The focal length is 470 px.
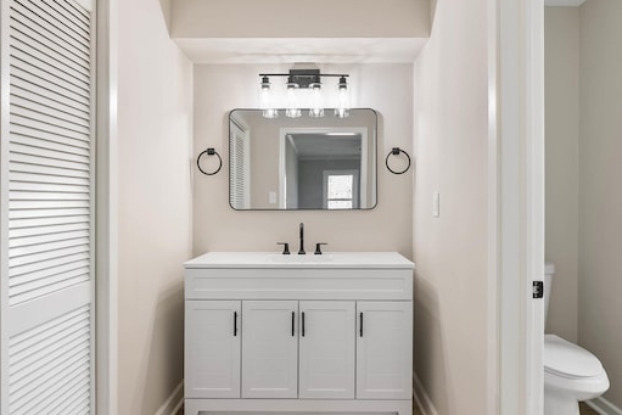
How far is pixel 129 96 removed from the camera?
6.62ft

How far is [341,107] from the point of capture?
117 inches

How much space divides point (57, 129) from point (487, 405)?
1741mm

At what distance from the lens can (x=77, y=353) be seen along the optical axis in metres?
1.69

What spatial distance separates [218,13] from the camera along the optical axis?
2.58 m

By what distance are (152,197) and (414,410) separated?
1861 millimetres

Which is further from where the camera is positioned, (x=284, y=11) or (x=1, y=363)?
(x=284, y=11)

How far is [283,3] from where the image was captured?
258cm

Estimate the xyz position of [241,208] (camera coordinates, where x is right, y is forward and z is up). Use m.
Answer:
(-0.45, 3.03, -0.01)

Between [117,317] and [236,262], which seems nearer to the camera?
[117,317]

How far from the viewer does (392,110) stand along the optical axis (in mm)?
3035

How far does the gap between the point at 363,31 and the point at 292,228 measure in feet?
4.18

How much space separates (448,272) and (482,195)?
60 cm

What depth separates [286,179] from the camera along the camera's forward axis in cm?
304

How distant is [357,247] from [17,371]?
6.77 ft

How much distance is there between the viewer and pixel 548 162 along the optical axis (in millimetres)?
2830

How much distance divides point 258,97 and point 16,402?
7.16 ft

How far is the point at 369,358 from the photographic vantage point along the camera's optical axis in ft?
8.06

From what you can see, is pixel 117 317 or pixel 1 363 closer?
pixel 1 363

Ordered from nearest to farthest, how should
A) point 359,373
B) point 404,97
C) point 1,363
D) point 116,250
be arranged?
1. point 1,363
2. point 116,250
3. point 359,373
4. point 404,97

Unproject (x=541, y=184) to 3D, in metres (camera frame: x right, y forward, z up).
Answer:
(0.76, 1.54, 0.08)

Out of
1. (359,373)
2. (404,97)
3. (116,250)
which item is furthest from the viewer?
(404,97)

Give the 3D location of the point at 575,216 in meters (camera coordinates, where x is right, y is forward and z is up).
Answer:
(1.61, 2.85, -0.05)
